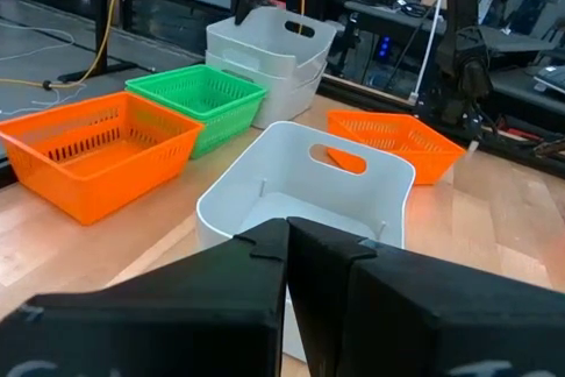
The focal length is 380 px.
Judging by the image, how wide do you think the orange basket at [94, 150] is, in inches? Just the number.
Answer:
6.9
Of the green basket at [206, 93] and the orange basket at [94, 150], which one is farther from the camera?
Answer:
green basket
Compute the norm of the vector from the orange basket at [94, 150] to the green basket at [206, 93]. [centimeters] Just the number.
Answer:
19.8
